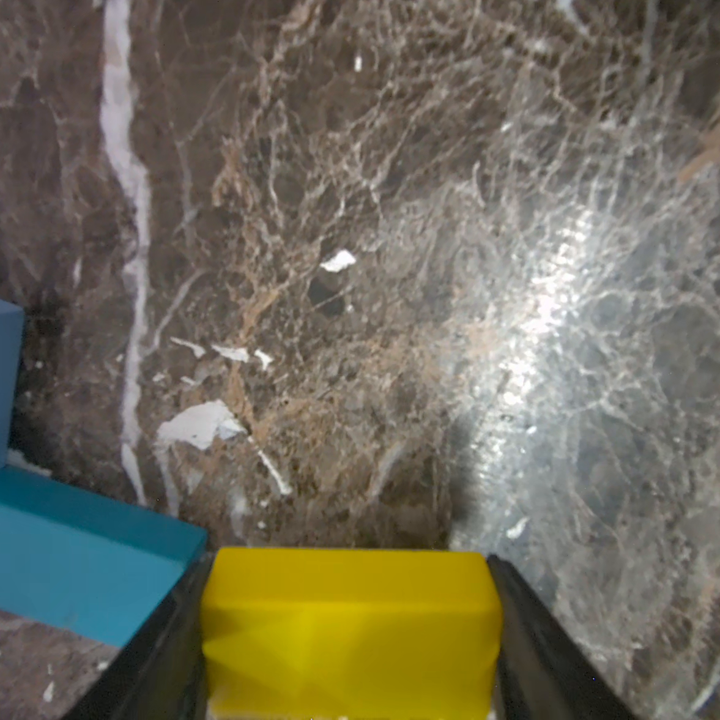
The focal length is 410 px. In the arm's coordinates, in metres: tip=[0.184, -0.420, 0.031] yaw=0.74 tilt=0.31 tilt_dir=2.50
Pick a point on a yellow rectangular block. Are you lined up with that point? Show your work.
Yellow rectangular block: at (351, 620)
Spot straight below the gripper: (350, 583)
Offset right in the image ≈ 0.002 m
Offset up in the image ≈ 0.004 m
Image right, in the arm's axes = (cos(yaw), sin(yaw)) = (cos(0.74), sin(0.74)) = (0.738, 0.674)
Image up, in the arm's axes = (-sin(yaw), cos(yaw)) = (-0.674, 0.738)
Move = offset right * image right + offset up * image up = 0.002 * (0.738, 0.674) + 0.004 * (-0.674, 0.738) = (-0.001, 0.004) m
Goal = tip + move = (0.184, -0.420) + (-0.001, 0.004) = (0.183, -0.416) m
Distance to move = sqrt((-0.001)^2 + 0.004^2) = 0.004 m
Lined up (within 0.02 m)? 0.004 < 0.02, so yes
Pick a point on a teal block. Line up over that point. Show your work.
Teal block: at (67, 558)
Spot straight below the gripper: (350, 583)
Offset right in the image ≈ -0.072 m
Offset up in the image ≈ 0.000 m
Image right, in the arm's axes = (cos(yaw), sin(yaw)) = (cos(0.74), sin(0.74)) = (0.738, 0.674)
Image up, in the arm's axes = (-sin(yaw), cos(yaw)) = (-0.674, 0.738)
Move = offset right * image right + offset up * image up = -0.072 * (0.738, 0.674) + 0.000 * (-0.674, 0.738) = (-0.053, -0.049) m
Goal = tip + move = (0.184, -0.420) + (-0.053, -0.049) = (0.131, -0.469) m
Distance to move = sqrt((-0.053)^2 + (-0.049)^2) = 0.072 m
Already lined up (within 0.02 m)? 0.072 >= 0.02, so no
